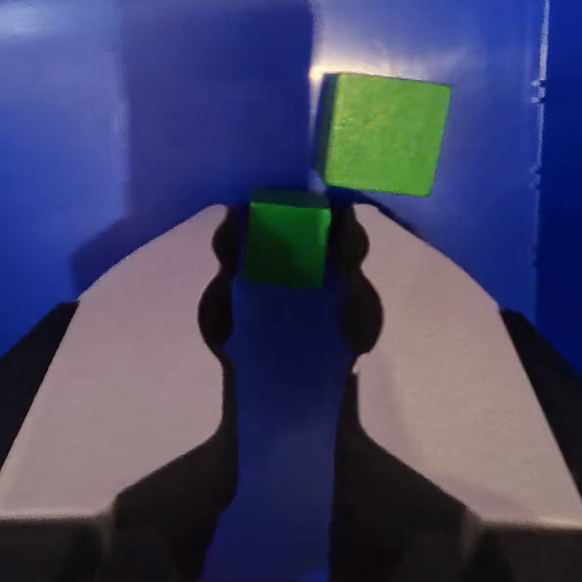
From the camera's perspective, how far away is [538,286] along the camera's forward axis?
6.27 inches

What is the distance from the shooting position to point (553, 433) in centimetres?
7.4

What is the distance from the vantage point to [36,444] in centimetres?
7.1

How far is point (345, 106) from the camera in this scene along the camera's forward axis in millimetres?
116

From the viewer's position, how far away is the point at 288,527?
0.194 metres

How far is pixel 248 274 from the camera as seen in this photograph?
0.134 metres
